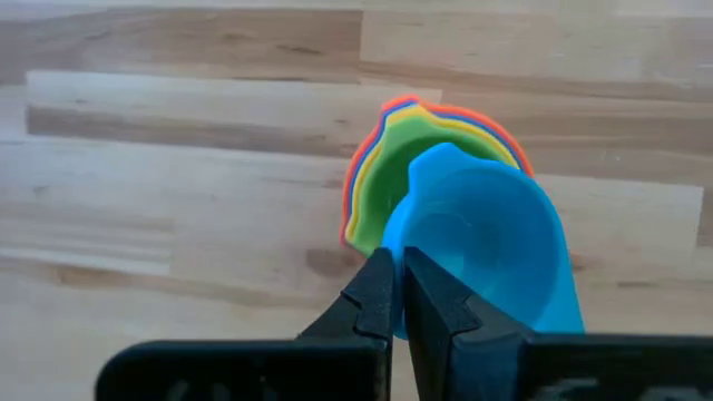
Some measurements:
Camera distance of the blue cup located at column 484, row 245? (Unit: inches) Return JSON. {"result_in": 5.5}
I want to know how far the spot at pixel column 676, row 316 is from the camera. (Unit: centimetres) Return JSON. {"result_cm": 20.2}
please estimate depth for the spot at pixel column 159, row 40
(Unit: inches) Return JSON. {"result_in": 9.1}
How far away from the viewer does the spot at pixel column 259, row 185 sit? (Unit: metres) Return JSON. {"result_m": 0.229}
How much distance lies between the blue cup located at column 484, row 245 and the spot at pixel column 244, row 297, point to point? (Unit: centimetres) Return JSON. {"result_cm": 16.3}
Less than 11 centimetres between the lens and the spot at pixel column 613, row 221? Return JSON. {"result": false}
